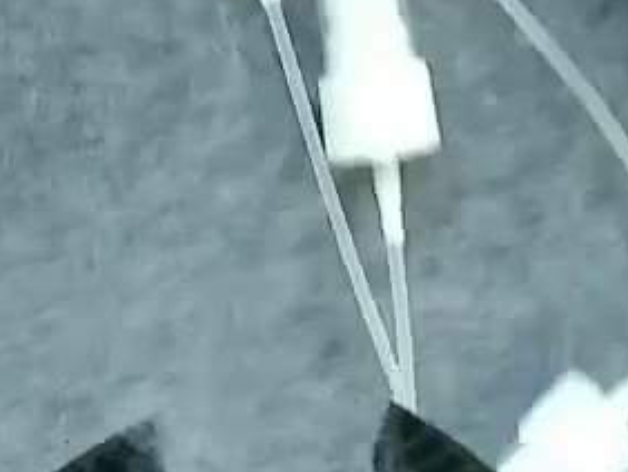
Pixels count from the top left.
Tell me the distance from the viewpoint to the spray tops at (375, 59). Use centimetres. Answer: The camera is 20.2 cm from the spray tops at (375, 59).
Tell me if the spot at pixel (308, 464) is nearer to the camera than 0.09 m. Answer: Nope
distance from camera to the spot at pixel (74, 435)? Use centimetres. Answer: I'd estimate 23.1 cm.
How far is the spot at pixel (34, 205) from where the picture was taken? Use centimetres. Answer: Somewhere near 22.5 cm.
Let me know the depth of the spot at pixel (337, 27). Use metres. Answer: The camera is 0.205 m from the spot at pixel (337, 27).
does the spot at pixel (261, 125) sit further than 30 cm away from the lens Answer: Nope
